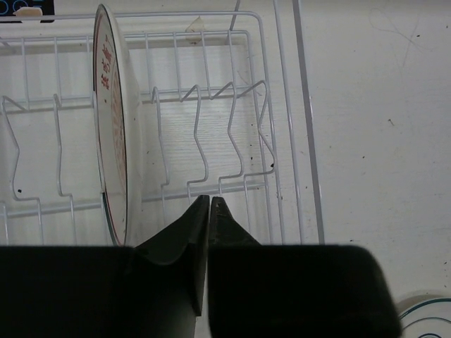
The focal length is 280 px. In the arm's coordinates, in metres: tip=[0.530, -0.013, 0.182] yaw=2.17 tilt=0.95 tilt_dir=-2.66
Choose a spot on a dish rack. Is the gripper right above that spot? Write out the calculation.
Dish rack: pixel (208, 109)
Going straight down, the gripper lands at: (192, 194)
Error right in the image ≈ 0.017 m
Error up in the image ≈ 0.098 m
Image right, in the arm's axes = (cos(yaw), sin(yaw)) = (cos(2.17), sin(2.17)) = (-0.564, 0.826)
Image up, in the arm's axes = (-sin(yaw), cos(yaw)) = (-0.826, -0.564)
Move = error right * image right + error up * image up = 0.017 * (-0.564, 0.826) + 0.098 * (-0.826, -0.564) = (-0.091, -0.041) m
Goal = tip + move = (0.530, -0.013) + (-0.091, -0.041) = (0.439, -0.054) m
Distance to move = sqrt((-0.091)^2 + (-0.041)^2) = 0.100 m
Lined up (within 0.02 m)? 0.100 >= 0.02, so no
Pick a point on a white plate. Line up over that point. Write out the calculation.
White plate: pixel (426, 320)
Going straight down, the gripper lands at: (192, 194)
Error right in the image ≈ 0.299 m
Error up in the image ≈ -0.160 m
Image right, in the arm's axes = (cos(yaw), sin(yaw)) = (cos(2.17), sin(2.17)) = (-0.564, 0.826)
Image up, in the arm's axes = (-sin(yaw), cos(yaw)) = (-0.826, -0.564)
Move = error right * image right + error up * image up = 0.299 * (-0.564, 0.826) + (-0.160) * (-0.826, -0.564) = (-0.036, 0.337) m
Goal = tip + move = (0.530, -0.013) + (-0.036, 0.337) = (0.494, 0.324) m
Distance to move = sqrt((-0.036)^2 + 0.337^2) = 0.339 m
Lined up already (within 0.02 m)? 0.339 >= 0.02, so no
